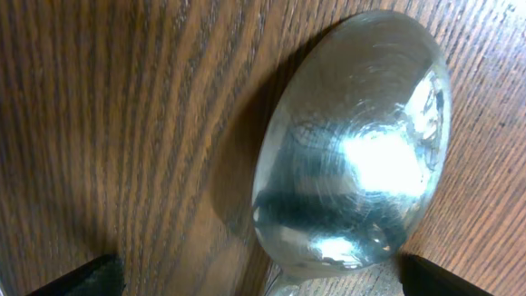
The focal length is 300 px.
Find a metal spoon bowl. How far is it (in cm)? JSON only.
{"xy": [355, 144], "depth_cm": 6.4}
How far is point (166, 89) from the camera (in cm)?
7.3
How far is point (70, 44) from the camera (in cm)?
6.8
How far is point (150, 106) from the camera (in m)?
0.075
